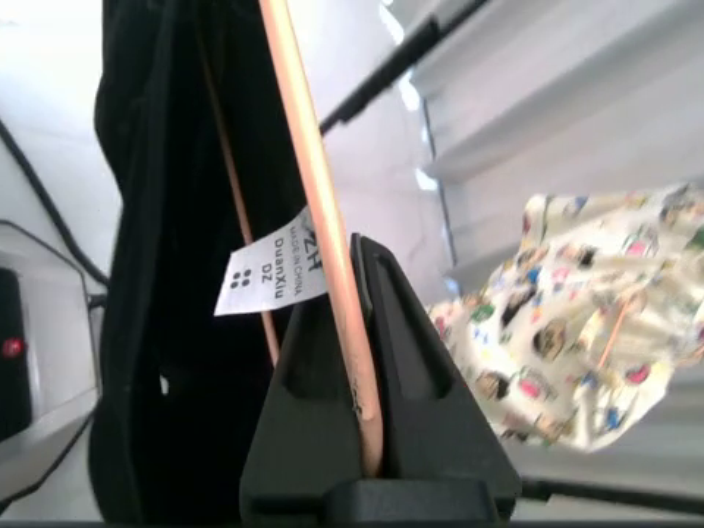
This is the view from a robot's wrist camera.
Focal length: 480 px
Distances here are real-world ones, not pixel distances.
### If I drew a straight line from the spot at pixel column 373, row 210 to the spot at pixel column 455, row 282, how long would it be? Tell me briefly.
Best guess: 0.39 m.

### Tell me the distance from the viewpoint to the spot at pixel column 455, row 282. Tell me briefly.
Depth: 1.73 m.

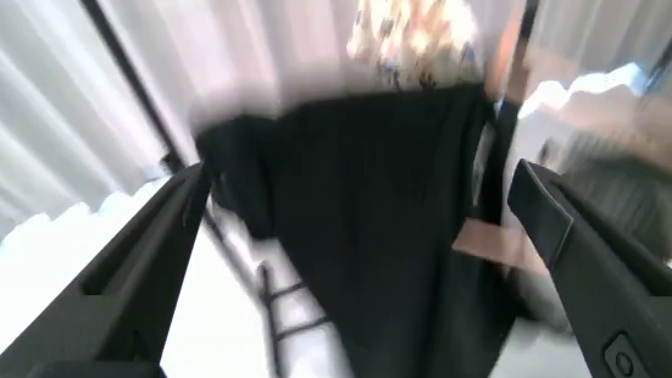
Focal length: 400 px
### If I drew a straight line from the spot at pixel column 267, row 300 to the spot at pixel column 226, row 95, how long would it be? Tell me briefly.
Best guess: 0.81 m.

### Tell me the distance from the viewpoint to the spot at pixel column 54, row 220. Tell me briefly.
Depth: 1.70 m.

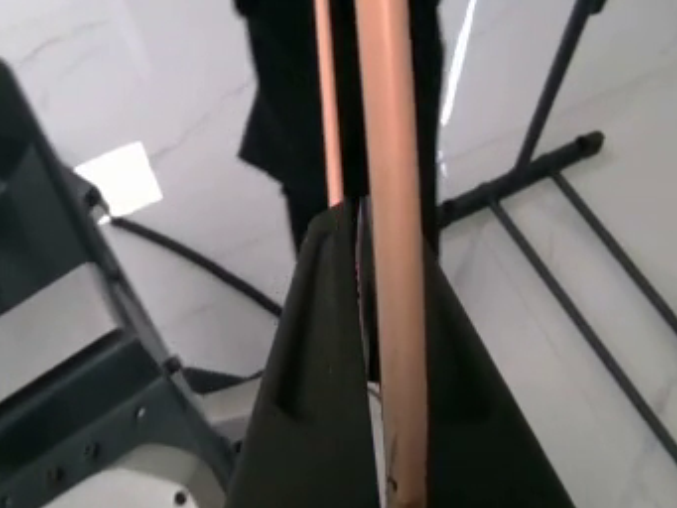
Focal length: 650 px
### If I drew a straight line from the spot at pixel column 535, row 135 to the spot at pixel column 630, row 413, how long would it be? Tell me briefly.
Best guess: 0.50 m.

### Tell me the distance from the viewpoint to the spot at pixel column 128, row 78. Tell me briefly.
Depth: 1.43 m.

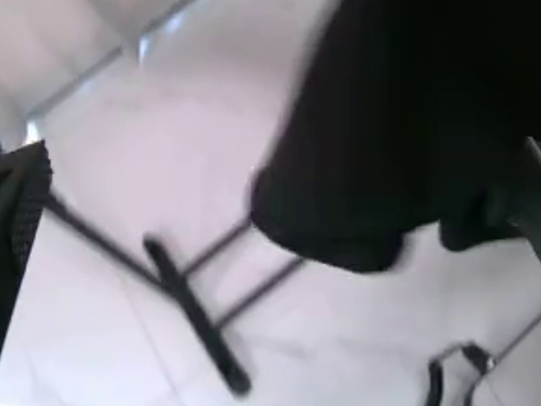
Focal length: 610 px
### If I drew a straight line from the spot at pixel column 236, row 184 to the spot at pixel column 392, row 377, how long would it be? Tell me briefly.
Best guess: 0.52 m.

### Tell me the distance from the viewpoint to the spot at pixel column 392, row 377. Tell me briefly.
Depth: 1.07 m.

